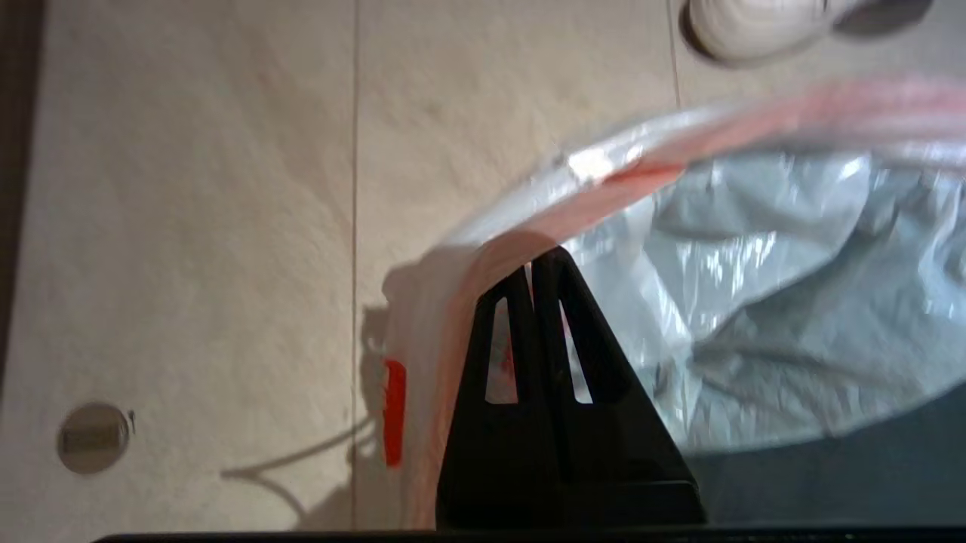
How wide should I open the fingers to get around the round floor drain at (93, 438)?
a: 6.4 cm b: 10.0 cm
a

